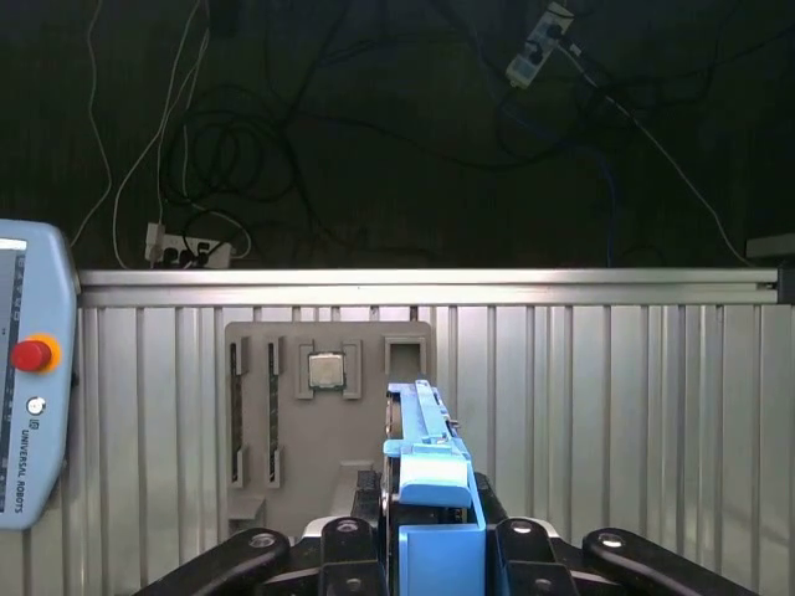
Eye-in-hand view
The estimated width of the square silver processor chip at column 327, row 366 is 3 centimetres.
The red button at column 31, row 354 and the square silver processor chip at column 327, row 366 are 27 centimetres apart.
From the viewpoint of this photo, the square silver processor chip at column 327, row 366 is 48 centimetres away.
